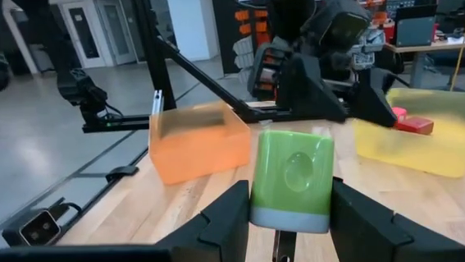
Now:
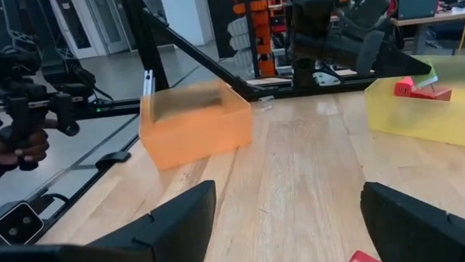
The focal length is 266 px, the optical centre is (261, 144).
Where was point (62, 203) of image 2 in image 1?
[76, 211]
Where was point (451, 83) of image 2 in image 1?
[435, 114]
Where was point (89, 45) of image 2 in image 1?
[98, 55]
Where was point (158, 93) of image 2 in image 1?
[166, 112]
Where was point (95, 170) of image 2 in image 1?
[102, 181]
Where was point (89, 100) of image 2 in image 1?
[100, 115]
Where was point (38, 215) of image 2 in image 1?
[56, 222]
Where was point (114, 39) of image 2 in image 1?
[122, 51]
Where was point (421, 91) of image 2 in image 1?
[406, 122]
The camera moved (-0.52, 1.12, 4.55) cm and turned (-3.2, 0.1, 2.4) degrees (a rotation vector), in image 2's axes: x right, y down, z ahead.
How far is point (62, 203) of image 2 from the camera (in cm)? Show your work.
Match in image 1: (76, 211)
Lens distortion: small
Without the rotation = (76, 211) rotated by (3.2, -0.1, -2.4) degrees = (80, 203)
Parallax in x = 80 - 62 = 18 px
Pixels from centre = 80 - 261 = -181 px
Depth = (focal length * move right - pixels from centre * move ahead) / parallax = (266 * (-0.52) - (-181) * 4.55) / 18 = (-138.32 - (-823.55)) / 18 = 685.23 / 18 = 38.1 cm
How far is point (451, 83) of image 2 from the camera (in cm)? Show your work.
Match in image 1: (435, 114)
Lens distortion: small
Without the rotation = (435, 114) rotated by (3.2, -0.1, -2.4) degrees = (434, 92)
Parallax in x = 434 - 451 = -17 px
Pixels from centre = 434 - 261 = 173 px
Depth = (focal length * move right - pixels from centre * move ahead) / parallax = (266 * (-0.52) - 173 * 4.55) / (-17) = (-138.32 - 787.15) / (-17) = -925.47 / (-17) = 54.4 cm
